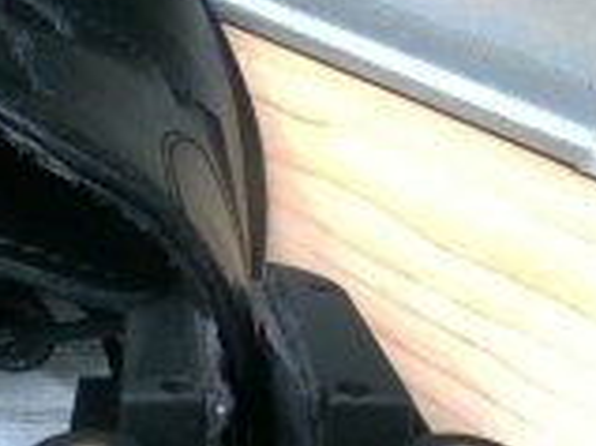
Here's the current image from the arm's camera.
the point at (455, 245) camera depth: 20.5 cm.
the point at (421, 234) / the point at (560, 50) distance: 7.1 cm.
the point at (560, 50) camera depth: 23.9 cm.
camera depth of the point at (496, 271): 20.2 cm.
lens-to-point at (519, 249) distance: 20.6 cm.
